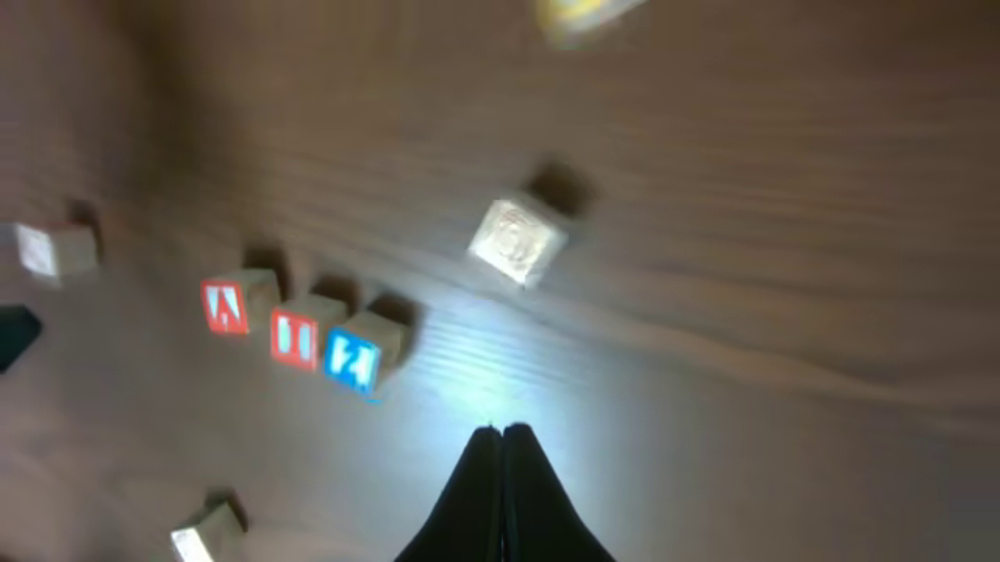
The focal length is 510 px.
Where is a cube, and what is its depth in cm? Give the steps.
Location: (366, 341)
Endpoints: (348, 386), (377, 315)
Size in the image = sqrt((377 - 348)^2 + (386 - 315)^2) = 77 px
True size ≈ 4.2 cm
Distance = focal length * true size / size in the image = 510 * 4.2 / 77 = 27.8 cm
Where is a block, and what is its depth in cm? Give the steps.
Location: (241, 294)
Endpoints: (236, 272), (249, 333)
Size in the image = sqrt((249 - 236)^2 + (333 - 272)^2) = 62 px
True size ≈ 3.7 cm
Distance = focal length * true size / size in the image = 510 * 3.7 / 62 = 30.4 cm
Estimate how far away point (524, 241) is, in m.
0.223
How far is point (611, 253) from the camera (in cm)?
24.2
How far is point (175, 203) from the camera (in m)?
0.330
